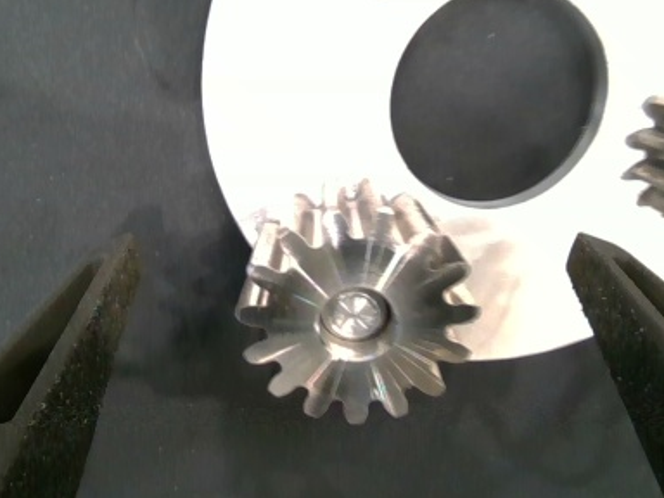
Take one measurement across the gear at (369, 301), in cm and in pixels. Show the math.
Physical size ≈ 4.0 cm
Edge pixels: (252, 326), (460, 282)
Apparent size = √((460 − 252)² + (326 − 282)²) = 213 px
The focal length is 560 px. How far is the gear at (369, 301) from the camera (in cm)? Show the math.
Distance from the camera = focal length × physical size / apparent size = 560 × 4.0 / 213 = 10.5 cm
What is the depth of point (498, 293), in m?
0.150
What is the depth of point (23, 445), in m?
0.074
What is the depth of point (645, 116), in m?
0.128
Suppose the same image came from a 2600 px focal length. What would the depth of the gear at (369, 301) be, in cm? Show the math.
Distance from the camera = focal length × physical size / apparent size = 2600 × 4.0 / 213 = 48.8 cm
